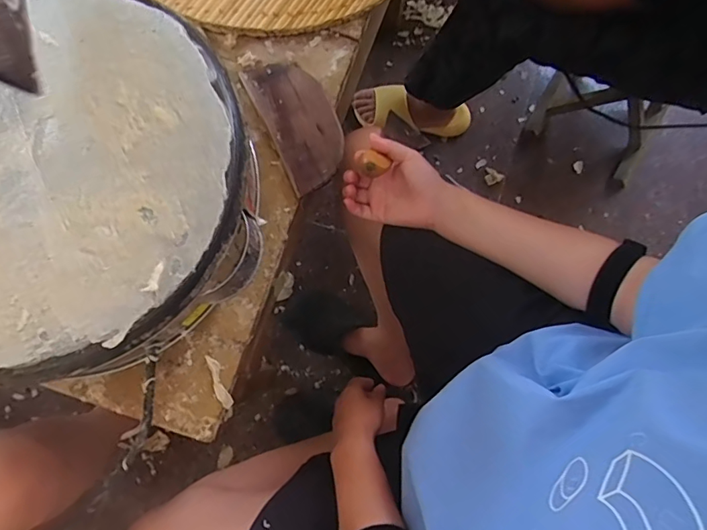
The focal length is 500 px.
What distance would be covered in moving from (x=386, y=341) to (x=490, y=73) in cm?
44.3

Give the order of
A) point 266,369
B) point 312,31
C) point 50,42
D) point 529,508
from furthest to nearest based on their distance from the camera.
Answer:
1. point 266,369
2. point 312,31
3. point 50,42
4. point 529,508

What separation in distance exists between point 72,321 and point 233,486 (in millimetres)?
318

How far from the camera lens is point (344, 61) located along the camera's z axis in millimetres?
612

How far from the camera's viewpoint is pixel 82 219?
0.415 meters

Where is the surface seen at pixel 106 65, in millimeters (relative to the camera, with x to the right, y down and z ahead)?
(-220, -178, 444)

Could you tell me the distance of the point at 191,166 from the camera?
0.430 metres

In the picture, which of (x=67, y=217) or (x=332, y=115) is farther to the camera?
(x=332, y=115)

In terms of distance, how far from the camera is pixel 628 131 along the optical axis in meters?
0.980

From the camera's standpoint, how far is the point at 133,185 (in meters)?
0.423

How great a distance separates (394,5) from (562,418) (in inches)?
38.17

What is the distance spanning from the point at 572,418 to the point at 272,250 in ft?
1.141

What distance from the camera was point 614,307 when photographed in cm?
45.0

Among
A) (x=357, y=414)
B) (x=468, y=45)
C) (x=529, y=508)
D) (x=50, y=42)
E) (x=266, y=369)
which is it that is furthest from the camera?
(x=266, y=369)

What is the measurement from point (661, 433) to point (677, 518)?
0.045m

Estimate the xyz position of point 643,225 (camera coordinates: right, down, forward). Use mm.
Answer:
(613, -83, 1057)

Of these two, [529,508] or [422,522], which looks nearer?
[529,508]

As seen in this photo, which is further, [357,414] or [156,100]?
[357,414]

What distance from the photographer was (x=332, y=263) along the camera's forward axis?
1011 mm

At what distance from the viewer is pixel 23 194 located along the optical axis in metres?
0.417

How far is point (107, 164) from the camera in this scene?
0.424 metres

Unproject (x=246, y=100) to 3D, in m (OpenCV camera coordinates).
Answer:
(-0.129, -0.197, 0.599)

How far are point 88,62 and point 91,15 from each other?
0.165 feet
